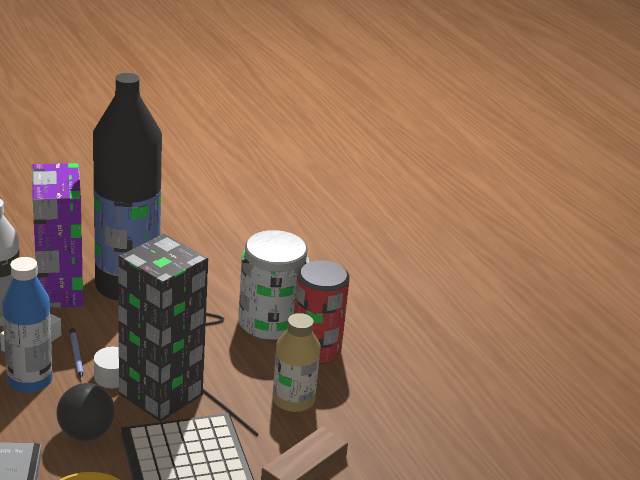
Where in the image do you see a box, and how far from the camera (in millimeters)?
(58, 232), 1608 millimeters

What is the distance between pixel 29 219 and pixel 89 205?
0.314 ft

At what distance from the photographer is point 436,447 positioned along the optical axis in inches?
58.83

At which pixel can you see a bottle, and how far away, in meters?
[27, 329], 1.469 meters

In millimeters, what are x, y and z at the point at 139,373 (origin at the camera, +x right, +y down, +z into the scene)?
(-214, 158, 1482)

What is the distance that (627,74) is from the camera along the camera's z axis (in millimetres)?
2488

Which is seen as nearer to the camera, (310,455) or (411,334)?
(310,455)

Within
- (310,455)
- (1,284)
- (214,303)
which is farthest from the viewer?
(214,303)

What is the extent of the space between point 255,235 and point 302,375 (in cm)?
22.3

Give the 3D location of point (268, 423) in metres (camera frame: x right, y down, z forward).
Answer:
(-0.062, 0.221, 1.506)

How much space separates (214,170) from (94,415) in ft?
2.249

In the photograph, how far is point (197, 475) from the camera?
4.584 ft

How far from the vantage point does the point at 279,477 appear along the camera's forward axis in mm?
1398

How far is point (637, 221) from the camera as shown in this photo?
1993mm

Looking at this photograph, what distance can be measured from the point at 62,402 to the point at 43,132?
76.9 cm

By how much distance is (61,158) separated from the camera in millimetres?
2014

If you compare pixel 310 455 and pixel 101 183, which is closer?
pixel 310 455

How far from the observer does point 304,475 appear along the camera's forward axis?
140.7 centimetres

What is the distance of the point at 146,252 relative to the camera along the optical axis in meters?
1.432
